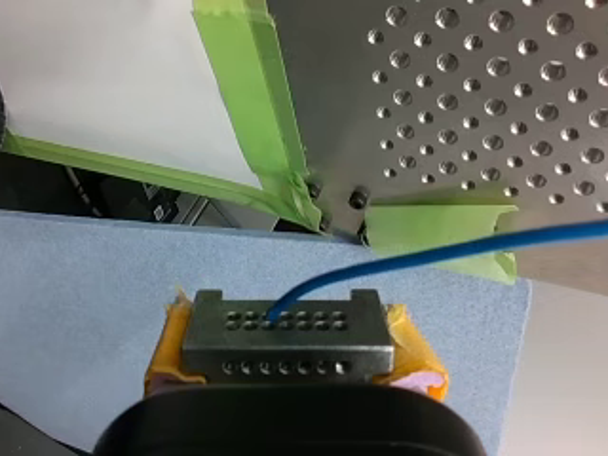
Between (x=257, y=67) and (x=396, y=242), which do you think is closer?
(x=257, y=67)

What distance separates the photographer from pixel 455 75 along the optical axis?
0.25m

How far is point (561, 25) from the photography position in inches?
8.38

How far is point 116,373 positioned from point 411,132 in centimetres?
43.0

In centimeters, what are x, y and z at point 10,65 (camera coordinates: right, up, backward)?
(-20.5, 11.4, -39.6)

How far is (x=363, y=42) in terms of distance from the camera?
0.25m

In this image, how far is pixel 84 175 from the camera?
33.02 inches

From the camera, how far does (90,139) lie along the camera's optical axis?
41.9 centimetres

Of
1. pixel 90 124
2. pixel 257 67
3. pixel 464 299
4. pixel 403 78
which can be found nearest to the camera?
pixel 403 78

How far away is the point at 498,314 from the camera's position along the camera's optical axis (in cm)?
37.6

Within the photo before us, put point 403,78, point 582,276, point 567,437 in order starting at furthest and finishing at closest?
point 567,437 → point 582,276 → point 403,78

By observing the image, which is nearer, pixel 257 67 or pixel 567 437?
pixel 257 67

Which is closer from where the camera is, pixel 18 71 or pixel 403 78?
pixel 403 78

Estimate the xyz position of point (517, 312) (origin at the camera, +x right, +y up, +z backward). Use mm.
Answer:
(135, -54, -369)

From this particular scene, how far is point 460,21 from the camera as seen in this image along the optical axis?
0.744 feet

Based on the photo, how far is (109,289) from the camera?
46.7cm

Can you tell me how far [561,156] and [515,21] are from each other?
0.224 feet

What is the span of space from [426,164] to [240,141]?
0.11 metres

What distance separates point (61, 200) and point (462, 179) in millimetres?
696

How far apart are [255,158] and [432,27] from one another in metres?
0.14

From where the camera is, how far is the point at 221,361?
0.11 metres

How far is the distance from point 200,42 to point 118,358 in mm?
363

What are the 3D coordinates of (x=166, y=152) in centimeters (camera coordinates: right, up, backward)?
(-9.4, 5.1, -39.0)
